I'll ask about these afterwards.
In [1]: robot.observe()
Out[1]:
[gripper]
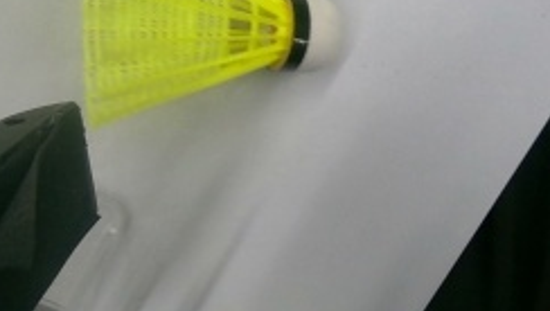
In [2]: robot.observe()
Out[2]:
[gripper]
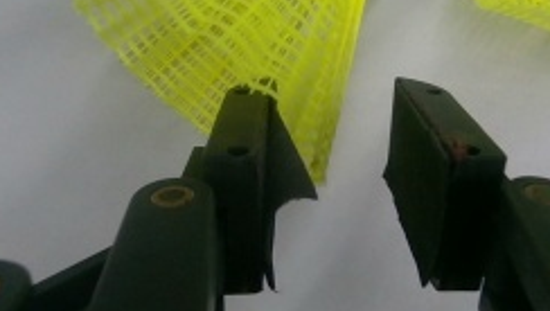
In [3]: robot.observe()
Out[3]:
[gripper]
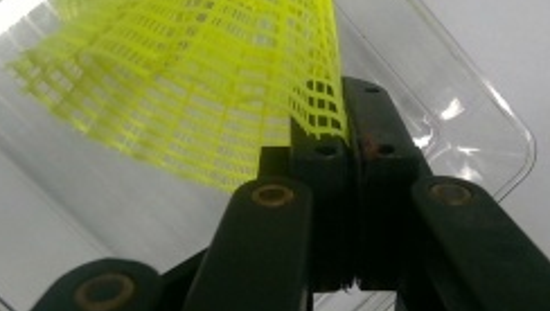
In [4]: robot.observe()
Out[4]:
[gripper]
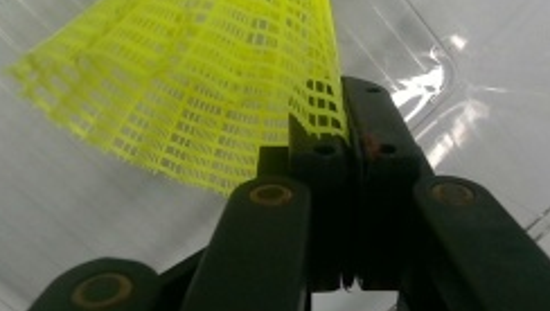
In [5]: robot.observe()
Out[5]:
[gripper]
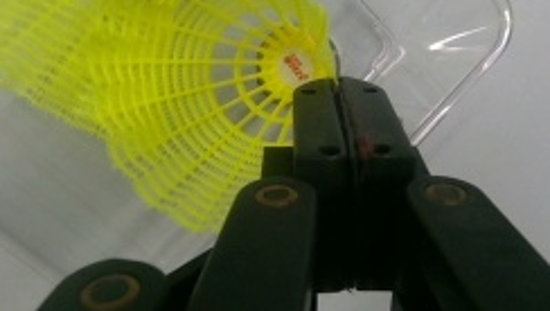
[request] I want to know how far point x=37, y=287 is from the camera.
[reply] It's about 18.4 cm away.
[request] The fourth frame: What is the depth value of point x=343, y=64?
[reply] 15.0 cm.
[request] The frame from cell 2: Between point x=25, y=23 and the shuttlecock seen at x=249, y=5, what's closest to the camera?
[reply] That would be the shuttlecock seen at x=249, y=5.
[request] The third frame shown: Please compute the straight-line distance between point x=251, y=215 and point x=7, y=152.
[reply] Just about 18.1 cm.
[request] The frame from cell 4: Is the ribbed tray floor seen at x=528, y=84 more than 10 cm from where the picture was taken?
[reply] Yes.
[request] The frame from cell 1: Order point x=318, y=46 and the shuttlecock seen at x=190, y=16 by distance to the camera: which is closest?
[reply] Looks like the shuttlecock seen at x=190, y=16.
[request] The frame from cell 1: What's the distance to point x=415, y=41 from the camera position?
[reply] 18.2 cm or so.
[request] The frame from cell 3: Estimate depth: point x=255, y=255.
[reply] The camera is 6.6 cm from point x=255, y=255.
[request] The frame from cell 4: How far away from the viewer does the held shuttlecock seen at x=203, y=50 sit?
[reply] The depth is 10.6 cm.
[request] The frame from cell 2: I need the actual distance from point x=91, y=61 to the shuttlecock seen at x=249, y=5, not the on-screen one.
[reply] Somewhere around 4.9 cm.
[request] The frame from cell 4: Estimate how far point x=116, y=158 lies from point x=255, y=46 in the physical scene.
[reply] It comes to 6.8 cm.
